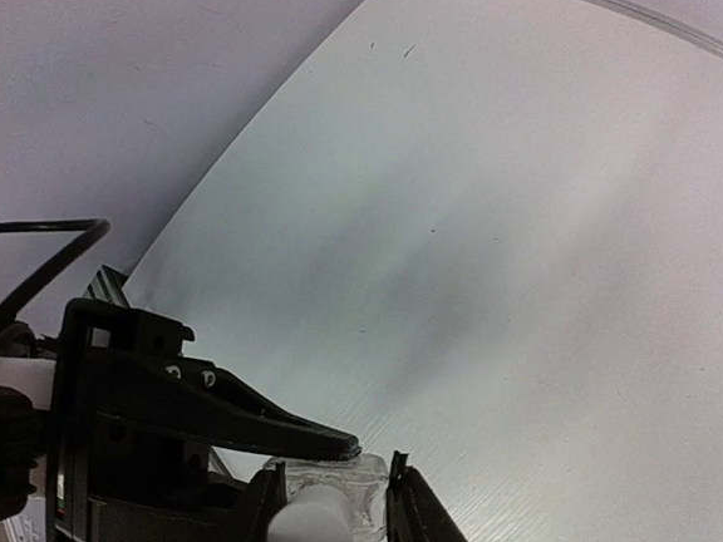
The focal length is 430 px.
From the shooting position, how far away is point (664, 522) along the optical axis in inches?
9.70

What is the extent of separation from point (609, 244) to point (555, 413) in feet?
0.504

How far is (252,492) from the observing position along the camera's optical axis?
79 mm

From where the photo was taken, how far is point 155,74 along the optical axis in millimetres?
476

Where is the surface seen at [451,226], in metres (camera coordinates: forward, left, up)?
(0.409, -0.086, 0.043)

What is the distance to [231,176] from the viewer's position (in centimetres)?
56.3

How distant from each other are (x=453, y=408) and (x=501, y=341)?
70 millimetres

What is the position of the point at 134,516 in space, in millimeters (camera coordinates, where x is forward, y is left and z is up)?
(106, 69, -77)

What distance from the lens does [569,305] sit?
0.341 meters

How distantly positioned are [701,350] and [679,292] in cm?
5.3

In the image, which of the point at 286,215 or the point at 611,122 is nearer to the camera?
the point at 611,122

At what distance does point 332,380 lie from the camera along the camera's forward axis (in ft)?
1.333

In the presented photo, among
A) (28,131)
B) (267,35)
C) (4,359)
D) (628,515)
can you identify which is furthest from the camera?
(267,35)

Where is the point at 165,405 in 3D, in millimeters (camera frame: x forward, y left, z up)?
(116, 59, -41)

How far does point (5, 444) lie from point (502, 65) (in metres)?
0.528

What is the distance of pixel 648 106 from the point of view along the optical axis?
360 millimetres

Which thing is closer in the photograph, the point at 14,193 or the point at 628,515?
the point at 628,515

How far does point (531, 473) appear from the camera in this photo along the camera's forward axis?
12.11 inches

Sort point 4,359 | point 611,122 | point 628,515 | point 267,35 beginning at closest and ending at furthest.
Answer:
point 4,359 → point 628,515 → point 611,122 → point 267,35

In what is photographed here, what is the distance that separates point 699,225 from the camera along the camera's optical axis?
30.8cm

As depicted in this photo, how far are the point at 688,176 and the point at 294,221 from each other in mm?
423

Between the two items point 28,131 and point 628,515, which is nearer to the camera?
point 628,515

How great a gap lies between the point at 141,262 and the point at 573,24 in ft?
2.219
